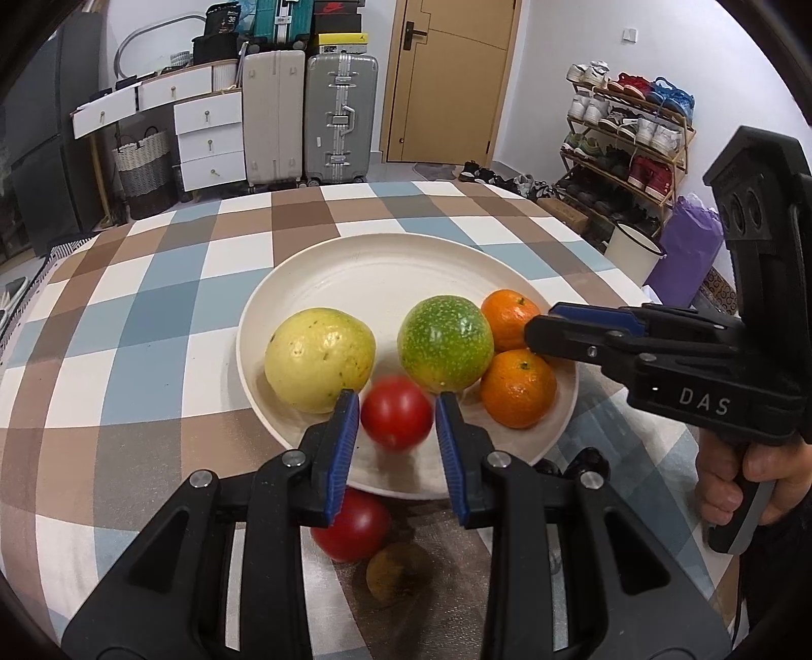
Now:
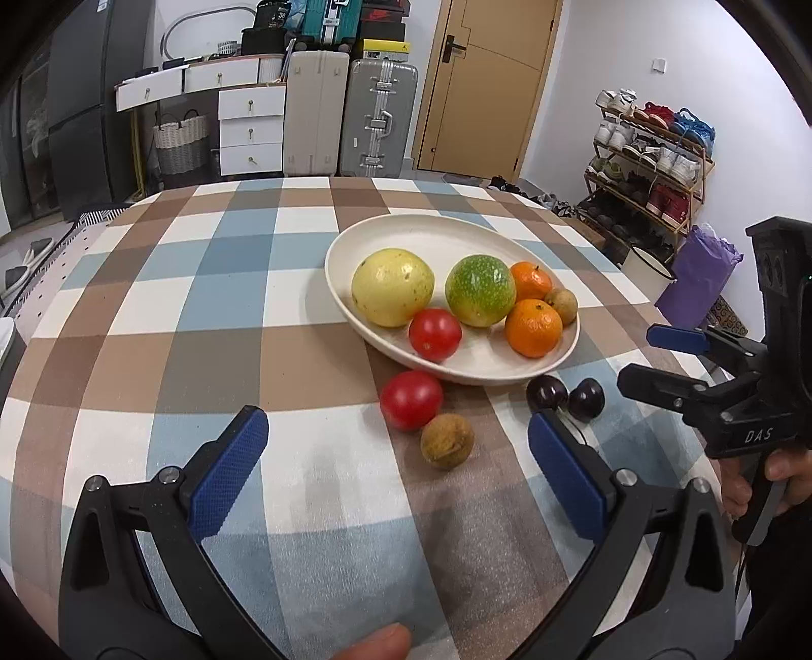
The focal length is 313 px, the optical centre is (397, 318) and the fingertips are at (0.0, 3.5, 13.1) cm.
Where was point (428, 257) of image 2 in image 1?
[372, 294]
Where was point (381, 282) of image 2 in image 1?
[295, 366]
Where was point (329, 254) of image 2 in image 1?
[245, 312]
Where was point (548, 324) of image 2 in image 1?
[538, 387]
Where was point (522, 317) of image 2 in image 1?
[503, 383]
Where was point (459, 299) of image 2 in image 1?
[415, 363]
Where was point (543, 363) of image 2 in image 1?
[534, 437]
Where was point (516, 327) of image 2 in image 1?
[494, 394]
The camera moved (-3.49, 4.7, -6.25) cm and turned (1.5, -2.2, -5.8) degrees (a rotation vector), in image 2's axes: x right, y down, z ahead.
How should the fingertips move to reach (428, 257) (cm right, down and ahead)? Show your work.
In image 1: (372, 294)
Lens distortion: small
Corrected for the turn = (372, 294) rotated by (-1.5, 2.2, 5.8) degrees = (386, 300)
Disparity in y = 300 − 257 = 43 px
Pixels from centre = 300 − 318 = -18 px
Depth = (focal length × move down − pixels from centre × move ahead) ÷ disparity = (313 × 4.7 − (-18) × (-6.25)) ÷ 43 = (1471.1 − 112.5) ÷ 43 = 1358.6 ÷ 43 = 31.6 cm
Right of the camera ≈ 3.2 cm
Down from the camera ≈ -6.3 cm
Offset = (right, down, depth) − fingertips = (3.2, -6.3, 31.6) − (0.0, 3.5, 13.1) = (3.2, -9.8, 18.5) cm
Between the fingers? no
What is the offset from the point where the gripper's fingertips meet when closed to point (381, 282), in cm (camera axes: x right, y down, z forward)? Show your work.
In image 1: (295, 366)
Lens distortion: small
Corrected for the turn = (295, 366) rotated by (-1.5, 2.2, 5.8) degrees = (303, 364)
Disparity in y = 364 − 282 = 82 px
Pixels from centre = 364 − 318 = 46 px
Depth = (focal length × move down − pixels from centre × move ahead) ÷ disparity = (313 × 4.7 − 46 × (-6.25)) ÷ 82 = (1471.1 − (-287.5)) ÷ 82 = 1758.6 ÷ 82 = 21.4 cm
Right of the camera = (x − centre x) × depth ÷ focal length = (381 − 397) × 21.4 ÷ 313 = -1.1 cm
Down from the camera = (y − centre y) × depth ÷ focal length = (282 − 318) × 21.4 ÷ 313 = -2.5 cm
Offset = (right, down, depth) − fingertips = (-1.1, -2.5, 21.4) − (0.0, 3.5, 13.1) = (-1.1, -6.0, 8.3) cm
Between the fingers? no
